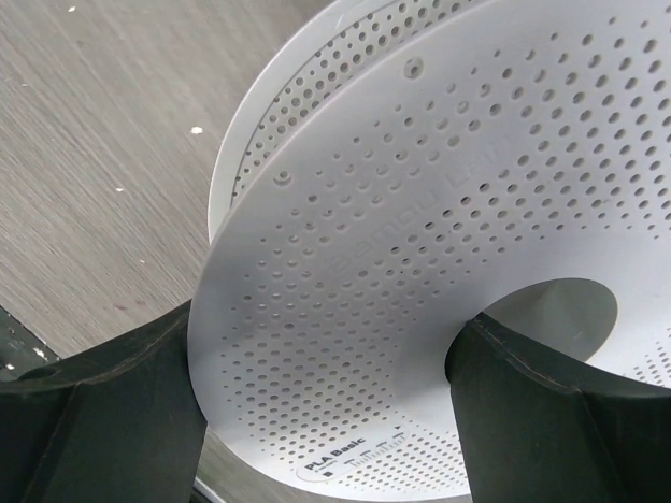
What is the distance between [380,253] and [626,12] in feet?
0.20

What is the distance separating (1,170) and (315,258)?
0.25m

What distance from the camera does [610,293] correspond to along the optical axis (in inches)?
4.63

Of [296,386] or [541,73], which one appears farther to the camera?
[296,386]

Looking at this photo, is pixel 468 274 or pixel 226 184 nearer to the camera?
pixel 468 274

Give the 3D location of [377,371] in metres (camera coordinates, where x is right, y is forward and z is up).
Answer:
(0.012, 0.119, -0.034)

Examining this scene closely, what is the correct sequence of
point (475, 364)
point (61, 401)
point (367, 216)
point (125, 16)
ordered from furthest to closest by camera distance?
point (125, 16)
point (475, 364)
point (367, 216)
point (61, 401)

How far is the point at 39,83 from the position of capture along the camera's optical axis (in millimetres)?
226

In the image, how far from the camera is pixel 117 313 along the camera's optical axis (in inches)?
11.67

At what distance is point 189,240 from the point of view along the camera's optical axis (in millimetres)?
272

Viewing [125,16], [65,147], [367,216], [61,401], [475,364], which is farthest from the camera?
[65,147]

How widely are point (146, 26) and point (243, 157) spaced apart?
0.459 ft

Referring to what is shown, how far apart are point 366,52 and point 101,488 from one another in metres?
0.11

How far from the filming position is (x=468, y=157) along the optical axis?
83 millimetres

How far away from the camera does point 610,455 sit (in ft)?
0.19

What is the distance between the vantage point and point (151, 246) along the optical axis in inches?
10.75

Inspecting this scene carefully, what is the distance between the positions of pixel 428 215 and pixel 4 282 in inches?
12.22

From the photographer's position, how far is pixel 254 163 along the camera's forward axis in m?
0.13

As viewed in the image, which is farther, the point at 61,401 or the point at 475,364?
the point at 475,364

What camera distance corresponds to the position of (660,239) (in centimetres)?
10.7

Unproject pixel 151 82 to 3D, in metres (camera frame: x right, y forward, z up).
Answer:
(-0.100, 0.227, 0.092)

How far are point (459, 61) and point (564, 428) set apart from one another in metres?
0.06

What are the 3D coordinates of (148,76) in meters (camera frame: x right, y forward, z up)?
(-0.101, 0.226, 0.094)
